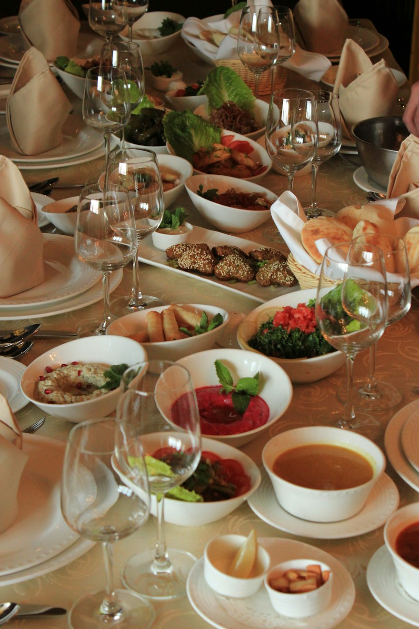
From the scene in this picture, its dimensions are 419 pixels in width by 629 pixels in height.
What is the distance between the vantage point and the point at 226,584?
0.87 meters

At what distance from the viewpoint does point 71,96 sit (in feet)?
9.24

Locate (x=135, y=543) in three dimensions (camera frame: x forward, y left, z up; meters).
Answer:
(1.00, 0.10, -0.30)

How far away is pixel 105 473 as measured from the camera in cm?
80

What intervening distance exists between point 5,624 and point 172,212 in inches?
49.8

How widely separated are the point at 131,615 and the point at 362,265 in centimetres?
59

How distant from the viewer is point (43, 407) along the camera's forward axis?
121 cm

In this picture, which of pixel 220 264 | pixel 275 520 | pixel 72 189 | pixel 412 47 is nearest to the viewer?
pixel 275 520

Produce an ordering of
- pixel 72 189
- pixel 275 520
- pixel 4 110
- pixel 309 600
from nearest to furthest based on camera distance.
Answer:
pixel 309 600
pixel 275 520
pixel 72 189
pixel 4 110

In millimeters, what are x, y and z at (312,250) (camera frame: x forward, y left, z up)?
(1544, -210, 131)

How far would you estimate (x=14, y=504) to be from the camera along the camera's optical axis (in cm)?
101

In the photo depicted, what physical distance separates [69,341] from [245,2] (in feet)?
7.42

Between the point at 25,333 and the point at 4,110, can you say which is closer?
the point at 25,333

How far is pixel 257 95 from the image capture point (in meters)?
2.67

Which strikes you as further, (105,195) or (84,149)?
(84,149)

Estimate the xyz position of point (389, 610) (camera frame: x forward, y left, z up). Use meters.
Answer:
(0.86, -0.21, -0.34)

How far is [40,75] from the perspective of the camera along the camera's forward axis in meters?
2.19

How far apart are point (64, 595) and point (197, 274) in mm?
908

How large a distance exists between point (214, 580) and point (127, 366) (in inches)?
19.2

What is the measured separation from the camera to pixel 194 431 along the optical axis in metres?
0.88

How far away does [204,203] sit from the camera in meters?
1.88

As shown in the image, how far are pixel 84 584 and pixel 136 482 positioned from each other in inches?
8.1

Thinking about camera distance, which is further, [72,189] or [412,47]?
[412,47]
